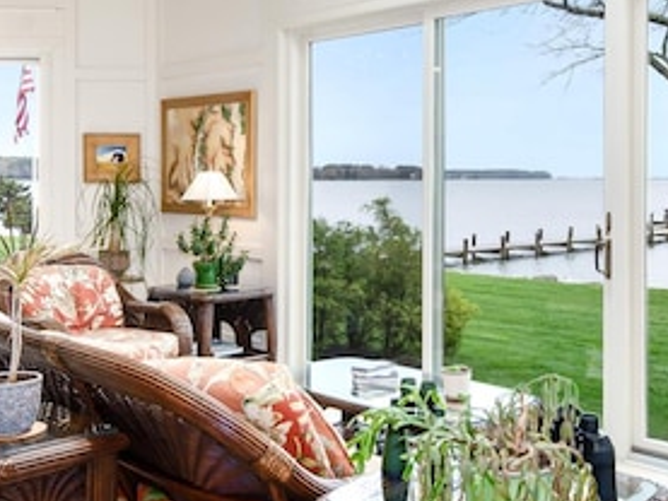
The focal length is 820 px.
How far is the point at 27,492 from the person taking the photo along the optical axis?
1853 millimetres

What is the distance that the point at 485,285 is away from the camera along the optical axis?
13.9 feet

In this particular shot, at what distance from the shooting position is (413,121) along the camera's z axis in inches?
177

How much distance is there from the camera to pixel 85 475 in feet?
6.39

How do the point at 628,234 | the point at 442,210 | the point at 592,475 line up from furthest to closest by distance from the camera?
1. the point at 442,210
2. the point at 628,234
3. the point at 592,475

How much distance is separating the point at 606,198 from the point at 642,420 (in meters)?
1.00

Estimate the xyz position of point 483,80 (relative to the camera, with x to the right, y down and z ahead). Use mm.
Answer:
(769, -877, 4129)

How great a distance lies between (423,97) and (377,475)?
9.52 ft

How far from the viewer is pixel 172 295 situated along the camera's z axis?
16.1 feet

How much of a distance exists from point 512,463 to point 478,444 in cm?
8

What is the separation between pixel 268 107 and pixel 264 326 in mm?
1360

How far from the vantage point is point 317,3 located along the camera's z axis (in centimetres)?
469

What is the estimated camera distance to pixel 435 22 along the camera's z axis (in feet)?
14.0

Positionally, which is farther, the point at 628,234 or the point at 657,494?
the point at 628,234

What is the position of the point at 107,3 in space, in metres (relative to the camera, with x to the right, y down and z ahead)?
(-1.62, -1.78, 5.82)

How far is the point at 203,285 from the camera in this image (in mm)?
4931

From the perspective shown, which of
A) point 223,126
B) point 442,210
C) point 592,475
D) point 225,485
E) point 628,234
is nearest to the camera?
point 592,475

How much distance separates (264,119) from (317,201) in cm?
62

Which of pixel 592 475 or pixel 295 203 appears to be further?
pixel 295 203

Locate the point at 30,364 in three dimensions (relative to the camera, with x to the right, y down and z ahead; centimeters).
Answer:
(-83, 31, 232)

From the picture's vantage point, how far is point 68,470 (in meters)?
1.92

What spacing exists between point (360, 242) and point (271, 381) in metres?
3.02

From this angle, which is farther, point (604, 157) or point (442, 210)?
point (442, 210)
